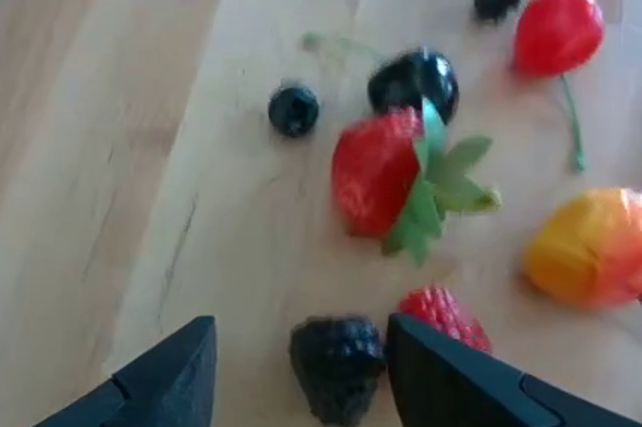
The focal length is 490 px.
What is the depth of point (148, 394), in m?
0.070
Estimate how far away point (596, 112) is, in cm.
14.9
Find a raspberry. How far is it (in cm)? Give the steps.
Pixel: (444, 317)
Opposite edges: (407, 293), (482, 330)
Size in pixels = √((482 - 407)² + (330 - 293)²) = 84 px
Actual size ≈ 2.1 cm
Distance = focal length × actual size / size in pixels = 490 × 2.1 / 84 = 12.2 cm
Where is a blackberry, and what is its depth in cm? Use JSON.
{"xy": [336, 369], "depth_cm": 11.1}
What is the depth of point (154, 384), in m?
0.074
